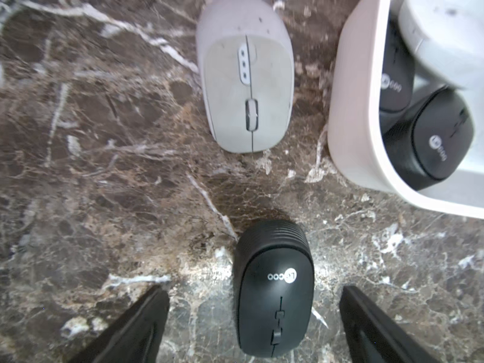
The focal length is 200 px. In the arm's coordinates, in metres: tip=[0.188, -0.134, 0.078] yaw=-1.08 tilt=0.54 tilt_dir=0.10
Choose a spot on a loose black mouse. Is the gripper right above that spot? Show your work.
Loose black mouse: pixel (273, 292)
Going straight down, the gripper lands at: (239, 261)
Error right in the image ~ 0.021 m
Error up in the image ~ -0.018 m
Image right, in the arm's axes = (cos(yaw), sin(yaw)) = (cos(-1.08), sin(-1.08)) = (0.471, -0.882)
Image up, in the arm's axes = (-sin(yaw), cos(yaw)) = (0.882, 0.471)
Move = error right * image right + error up * image up = 0.021 * (0.471, -0.882) + (-0.018) * (0.882, 0.471) = (-0.006, -0.027) m
New position = tip + move = (0.188, -0.134) + (-0.006, -0.027) = (0.182, -0.161) m
Length of the move = sqrt((-0.006)**2 + (-0.027)**2) = 0.028 m
Lined up (within 0.02 m)? 0.028 >= 0.02, so no
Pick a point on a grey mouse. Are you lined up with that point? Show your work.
Grey mouse: pixel (247, 81)
Going straight down, the gripper lands at: (239, 261)
Error right in the image ~ 0.003 m
Error up in the image ~ 0.109 m
Image right, in the arm's axes = (cos(yaw), sin(yaw)) = (cos(-1.08), sin(-1.08)) = (0.471, -0.882)
Image up, in the arm's axes = (-sin(yaw), cos(yaw)) = (0.882, 0.471)
Move = error right * image right + error up * image up = 0.003 * (0.471, -0.882) + 0.109 * (0.882, 0.471) = (0.098, 0.049) m
New position = tip + move = (0.188, -0.134) + (0.098, 0.049) = (0.286, -0.085) m
Length of the move = sqrt(0.098**2 + 0.049**2) = 0.110 m
Lined up (within 0.02 m)? 0.110 >= 0.02, so no
